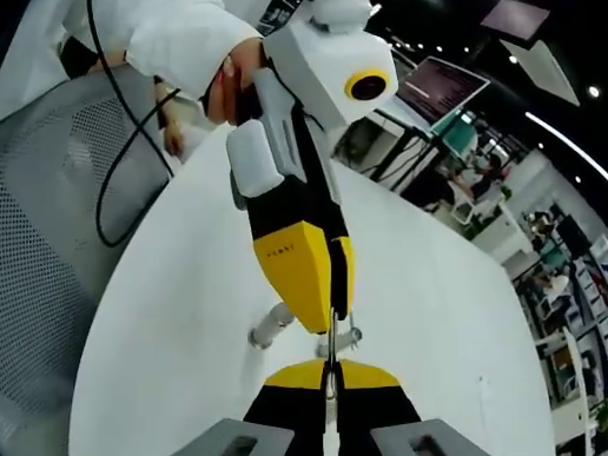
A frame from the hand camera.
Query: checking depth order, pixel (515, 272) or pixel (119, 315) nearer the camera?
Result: pixel (119, 315)
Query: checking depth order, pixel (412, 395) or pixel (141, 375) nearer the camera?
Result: pixel (141, 375)
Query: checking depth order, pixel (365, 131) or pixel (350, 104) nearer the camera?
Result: pixel (350, 104)
